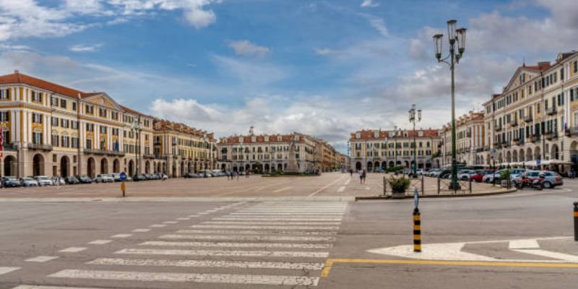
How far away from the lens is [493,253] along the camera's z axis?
9.02 meters

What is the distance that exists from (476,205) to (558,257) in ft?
38.6

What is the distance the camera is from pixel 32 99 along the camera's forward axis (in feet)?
220

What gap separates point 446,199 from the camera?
2333 centimetres

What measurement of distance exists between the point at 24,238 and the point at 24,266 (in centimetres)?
408

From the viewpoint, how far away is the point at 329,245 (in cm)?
1005

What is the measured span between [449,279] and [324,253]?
107 inches

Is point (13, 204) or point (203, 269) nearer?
point (203, 269)

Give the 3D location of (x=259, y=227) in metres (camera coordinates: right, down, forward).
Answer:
(-0.85, 2.42, 13.09)

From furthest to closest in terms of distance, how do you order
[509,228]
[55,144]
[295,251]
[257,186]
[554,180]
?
[55,144]
[257,186]
[554,180]
[509,228]
[295,251]

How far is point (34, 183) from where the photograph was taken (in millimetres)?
57875

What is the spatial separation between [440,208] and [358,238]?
8.91 meters

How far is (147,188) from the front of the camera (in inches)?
1705

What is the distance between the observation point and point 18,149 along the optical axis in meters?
64.4

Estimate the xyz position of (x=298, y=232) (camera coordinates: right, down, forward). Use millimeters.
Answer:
(240, 2337, 12023)

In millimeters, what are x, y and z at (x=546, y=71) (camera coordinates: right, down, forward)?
(37815, -10766, 66312)

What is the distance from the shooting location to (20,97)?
64750 millimetres

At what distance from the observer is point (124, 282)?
7.07 meters

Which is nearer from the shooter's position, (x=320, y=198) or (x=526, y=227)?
(x=526, y=227)

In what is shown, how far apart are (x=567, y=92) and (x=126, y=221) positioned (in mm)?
62255

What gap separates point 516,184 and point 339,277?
30909 mm

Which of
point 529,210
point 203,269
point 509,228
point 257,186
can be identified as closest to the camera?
point 203,269

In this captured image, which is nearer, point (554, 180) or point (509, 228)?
point (509, 228)
